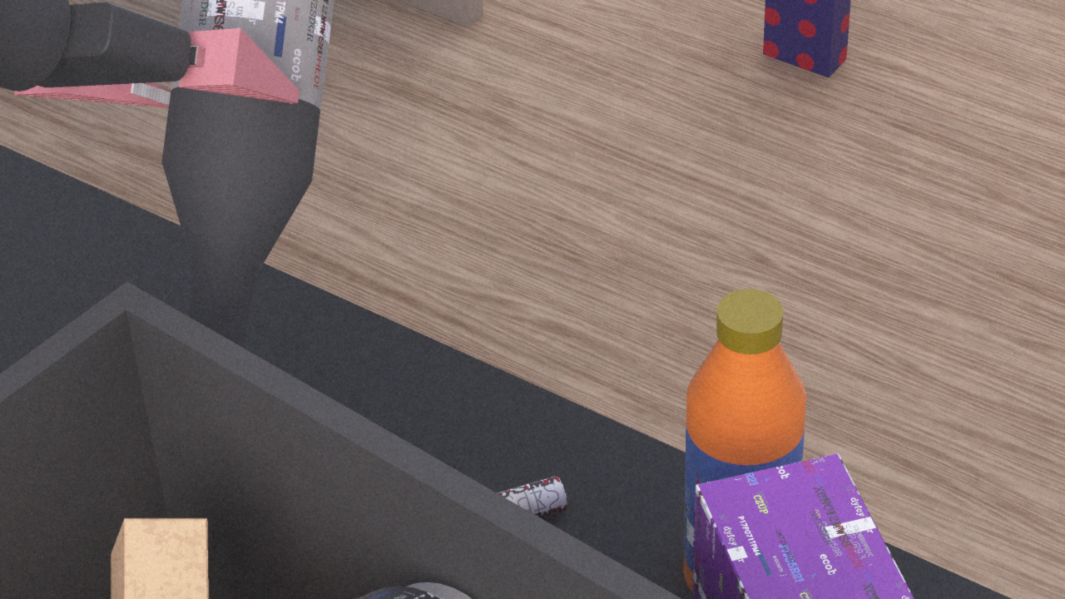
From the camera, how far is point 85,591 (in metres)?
1.040

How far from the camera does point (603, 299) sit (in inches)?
99.78

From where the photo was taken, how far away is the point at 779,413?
1.046 meters

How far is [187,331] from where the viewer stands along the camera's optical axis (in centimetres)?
96.9

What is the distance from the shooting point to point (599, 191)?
8.779ft

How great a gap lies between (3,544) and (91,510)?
0.051 m

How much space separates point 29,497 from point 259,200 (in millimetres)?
212

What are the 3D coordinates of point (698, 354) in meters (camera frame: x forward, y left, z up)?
(2.463, -0.179, -0.060)

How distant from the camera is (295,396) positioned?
3.075ft

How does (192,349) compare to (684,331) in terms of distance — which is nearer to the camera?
(192,349)

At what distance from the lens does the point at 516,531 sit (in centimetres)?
87.8

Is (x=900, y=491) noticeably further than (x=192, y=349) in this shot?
Yes

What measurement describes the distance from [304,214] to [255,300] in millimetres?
1357

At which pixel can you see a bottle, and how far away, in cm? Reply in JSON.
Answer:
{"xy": [244, 154], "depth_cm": 111.5}

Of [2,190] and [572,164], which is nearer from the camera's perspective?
[2,190]

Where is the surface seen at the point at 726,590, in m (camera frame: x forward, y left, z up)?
(0.949, -0.081, -0.121)

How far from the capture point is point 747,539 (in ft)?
3.089

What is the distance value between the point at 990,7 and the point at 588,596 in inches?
86.36
